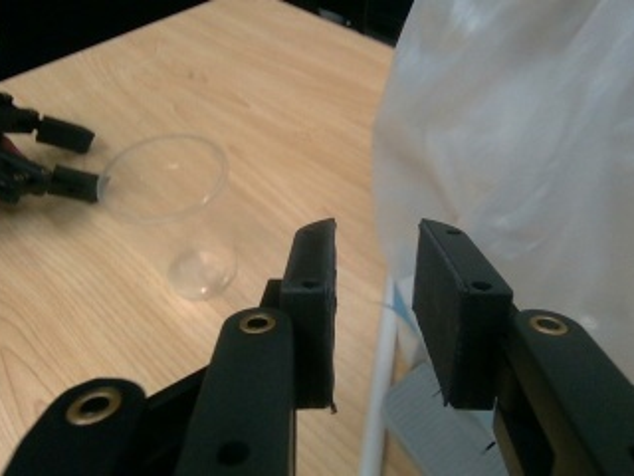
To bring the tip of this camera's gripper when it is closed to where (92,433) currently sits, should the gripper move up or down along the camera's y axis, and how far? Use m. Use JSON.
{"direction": "down", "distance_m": 0.017}

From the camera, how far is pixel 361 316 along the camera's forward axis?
0.936ft

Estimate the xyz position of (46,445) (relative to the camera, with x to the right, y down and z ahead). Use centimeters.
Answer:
(-3.1, 2.4, 5.1)

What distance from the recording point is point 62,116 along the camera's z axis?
17.23 inches

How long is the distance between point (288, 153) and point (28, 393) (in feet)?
0.846

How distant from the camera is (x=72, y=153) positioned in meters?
0.402

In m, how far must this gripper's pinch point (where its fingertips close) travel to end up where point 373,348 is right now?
0.172

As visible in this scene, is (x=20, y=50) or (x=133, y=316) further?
(x=20, y=50)

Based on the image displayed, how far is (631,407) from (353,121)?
0.392 meters

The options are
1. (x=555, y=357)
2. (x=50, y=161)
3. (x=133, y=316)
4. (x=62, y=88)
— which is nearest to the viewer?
(x=555, y=357)

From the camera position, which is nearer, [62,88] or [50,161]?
[50,161]

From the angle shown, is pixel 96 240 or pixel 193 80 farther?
pixel 193 80

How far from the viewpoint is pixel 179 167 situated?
0.275 m

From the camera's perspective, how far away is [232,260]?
297mm

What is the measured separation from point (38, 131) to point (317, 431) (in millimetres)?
332

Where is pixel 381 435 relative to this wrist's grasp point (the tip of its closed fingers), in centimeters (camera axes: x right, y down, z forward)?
(2.2, 10.1, 12.1)

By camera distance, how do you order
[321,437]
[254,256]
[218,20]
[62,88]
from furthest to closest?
[218,20] → [62,88] → [254,256] → [321,437]

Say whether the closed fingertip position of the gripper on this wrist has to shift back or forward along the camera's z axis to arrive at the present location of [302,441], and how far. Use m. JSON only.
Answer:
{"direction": "forward", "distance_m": 0.126}

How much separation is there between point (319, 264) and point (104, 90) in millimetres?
474

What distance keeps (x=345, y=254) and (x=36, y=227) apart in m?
0.242

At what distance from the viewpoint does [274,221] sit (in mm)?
340

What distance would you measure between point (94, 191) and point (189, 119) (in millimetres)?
126

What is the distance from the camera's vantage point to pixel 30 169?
0.306 metres

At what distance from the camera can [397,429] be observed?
0.211 meters

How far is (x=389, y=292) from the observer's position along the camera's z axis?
0.294 metres

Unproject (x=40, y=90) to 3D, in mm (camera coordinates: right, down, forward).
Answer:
(-294, -157, 467)

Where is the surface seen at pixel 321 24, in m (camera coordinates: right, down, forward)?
(0.007, -0.274, 0.551)
